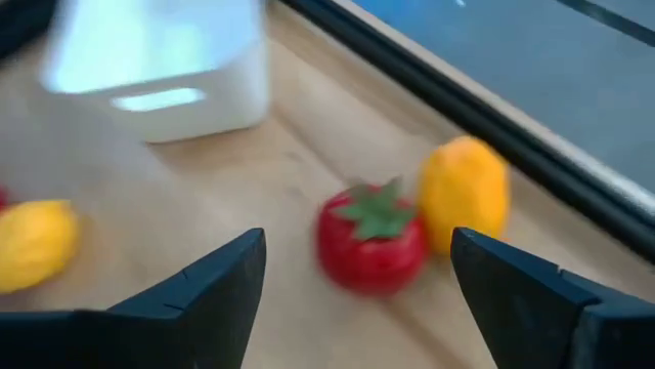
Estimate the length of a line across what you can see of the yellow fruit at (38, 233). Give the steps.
Actual span ≈ 5.8 cm
Opposite edges: (38, 201), (38, 282)
Span in pixels = 282 − 201 = 81 px
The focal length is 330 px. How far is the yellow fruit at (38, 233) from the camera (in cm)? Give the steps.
Distance from the camera = focal length × actual span / span in pixels = 330 × 5.8 / 81 = 23.6 cm
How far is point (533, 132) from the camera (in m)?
0.236
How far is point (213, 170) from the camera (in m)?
0.273
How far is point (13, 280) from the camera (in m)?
0.226
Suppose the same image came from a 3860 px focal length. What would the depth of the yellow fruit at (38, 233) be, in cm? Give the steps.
Distance from the camera = focal length × actual span / span in pixels = 3860 × 5.8 / 81 = 276.4 cm
